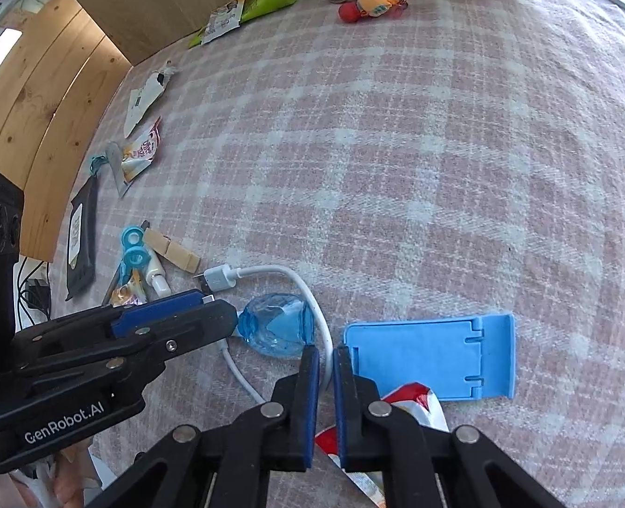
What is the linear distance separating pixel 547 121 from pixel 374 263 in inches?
5.26

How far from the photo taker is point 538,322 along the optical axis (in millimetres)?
96

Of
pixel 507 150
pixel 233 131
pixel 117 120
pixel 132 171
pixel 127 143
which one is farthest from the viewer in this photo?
pixel 117 120

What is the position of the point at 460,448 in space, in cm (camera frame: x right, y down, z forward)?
(3.8, 5.0, 5.4)

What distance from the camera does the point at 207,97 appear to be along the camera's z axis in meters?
0.215

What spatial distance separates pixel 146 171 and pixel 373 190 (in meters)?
0.209

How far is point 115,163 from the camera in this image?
0.249m

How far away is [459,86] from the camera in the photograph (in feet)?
0.434

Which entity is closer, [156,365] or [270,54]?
[156,365]

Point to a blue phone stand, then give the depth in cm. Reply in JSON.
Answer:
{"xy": [431, 359], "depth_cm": 10.9}

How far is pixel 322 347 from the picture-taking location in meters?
0.133

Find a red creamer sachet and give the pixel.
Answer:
(398, 398)

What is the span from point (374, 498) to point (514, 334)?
10.0 centimetres

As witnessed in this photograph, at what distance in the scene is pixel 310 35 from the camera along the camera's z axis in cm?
18.7

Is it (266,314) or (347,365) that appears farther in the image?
(266,314)

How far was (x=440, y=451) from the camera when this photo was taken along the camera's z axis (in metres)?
0.059

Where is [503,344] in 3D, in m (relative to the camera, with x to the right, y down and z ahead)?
(0.081, 0.037, 0.098)

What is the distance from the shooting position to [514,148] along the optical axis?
114 mm

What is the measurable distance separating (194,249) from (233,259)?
0.035 m
